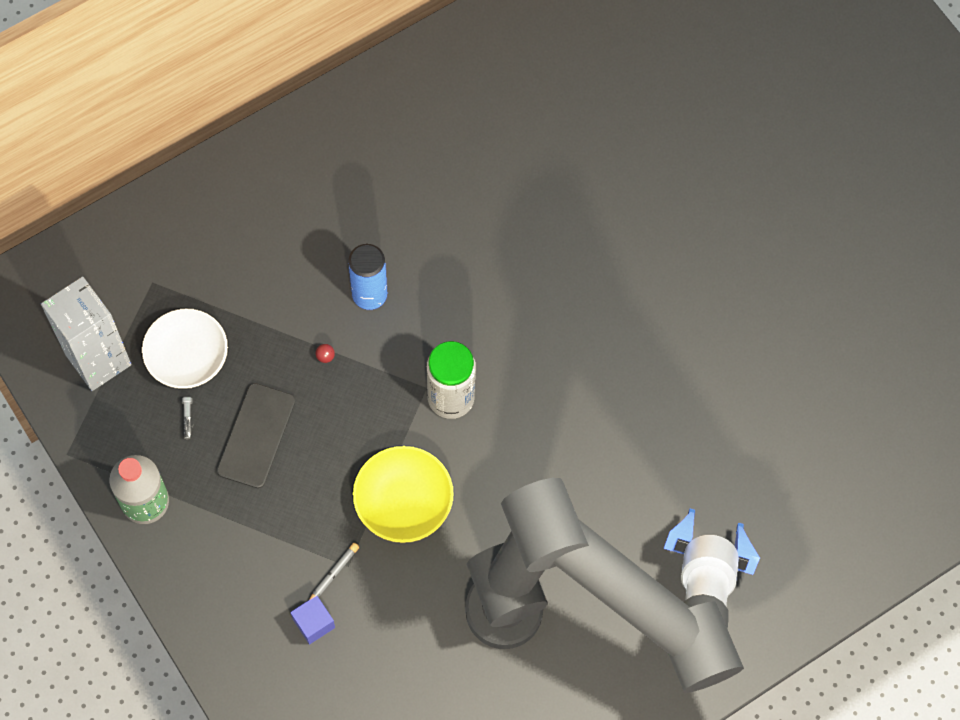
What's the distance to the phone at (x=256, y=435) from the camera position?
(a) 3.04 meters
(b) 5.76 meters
(a)
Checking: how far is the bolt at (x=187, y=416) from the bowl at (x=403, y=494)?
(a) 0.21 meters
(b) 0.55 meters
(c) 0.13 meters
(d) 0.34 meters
(d)
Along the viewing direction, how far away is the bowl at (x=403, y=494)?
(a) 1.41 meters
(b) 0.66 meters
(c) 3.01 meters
(c)
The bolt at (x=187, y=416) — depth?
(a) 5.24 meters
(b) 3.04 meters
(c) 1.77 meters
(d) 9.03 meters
(b)
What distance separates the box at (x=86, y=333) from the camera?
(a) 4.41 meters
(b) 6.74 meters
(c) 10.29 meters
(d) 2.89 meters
(d)
